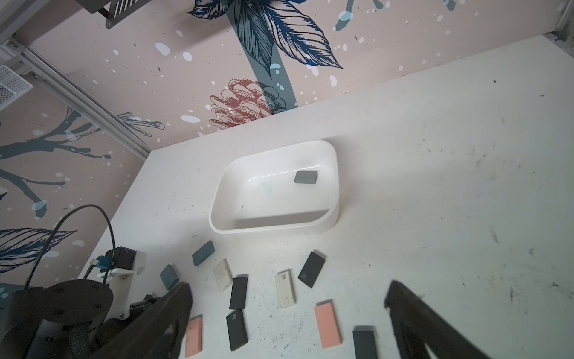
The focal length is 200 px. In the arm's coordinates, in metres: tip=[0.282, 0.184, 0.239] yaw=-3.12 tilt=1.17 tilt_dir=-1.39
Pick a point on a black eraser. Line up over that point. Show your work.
Black eraser: pixel (314, 264)
Spot straight below the gripper: (351, 330)
Error right in the image ≈ -0.042 m
Error up in the image ≈ 0.080 m
Image right, in the arm's axes = (cos(yaw), sin(yaw)) = (cos(-3.12), sin(-3.12)) = (-1.000, -0.022)
Image up, in the arm's axes = (-sin(yaw), cos(yaw)) = (0.022, -1.000)
Move = error right × image right + error up × image up = -0.042 × (-1.000, -0.022) + 0.080 × (0.022, -1.000) = (0.044, -0.079) m
New position = tip + move = (0.282, 0.184) + (0.044, -0.079) = (0.326, 0.105) m
Length of the move = √(0.044² + (-0.079)²) = 0.090 m
Already lined up (within 0.02 m)? 0.090 ≥ 0.02, so no
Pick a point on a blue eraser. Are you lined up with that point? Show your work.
Blue eraser: pixel (206, 251)
Spot straight below the gripper: (351, 330)
Error right in the image ≈ -0.264 m
Error up in the image ≈ 0.127 m
Image right, in the arm's axes = (cos(yaw), sin(yaw)) = (cos(-3.12), sin(-3.12)) = (-1.000, -0.022)
Image up, in the arm's axes = (-sin(yaw), cos(yaw)) = (0.022, -1.000)
Move = error right × image right + error up × image up = -0.264 × (-1.000, -0.022) + 0.127 × (0.022, -1.000) = (0.267, -0.121) m
New position = tip + move = (0.282, 0.184) + (0.267, -0.121) = (0.549, 0.063) m
Length of the move = √(0.267² + (-0.121)²) = 0.293 m
Lined up (within 0.02 m)? 0.293 ≥ 0.02, so no
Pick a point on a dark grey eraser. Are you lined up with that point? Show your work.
Dark grey eraser: pixel (303, 176)
Spot straight below the gripper: (351, 330)
Error right in the image ≈ -0.050 m
Error up in the image ≈ 0.247 m
Image right, in the arm's axes = (cos(yaw), sin(yaw)) = (cos(-3.12), sin(-3.12)) = (-1.000, -0.022)
Image up, in the arm's axes = (-sin(yaw), cos(yaw)) = (0.022, -1.000)
Move = error right × image right + error up × image up = -0.050 × (-1.000, -0.022) + 0.247 × (0.022, -1.000) = (0.055, -0.246) m
New position = tip + move = (0.282, 0.184) + (0.055, -0.246) = (0.337, -0.062) m
Length of the move = √(0.055² + (-0.246)²) = 0.252 m
Lined up (within 0.02 m)? 0.252 ≥ 0.02, so no
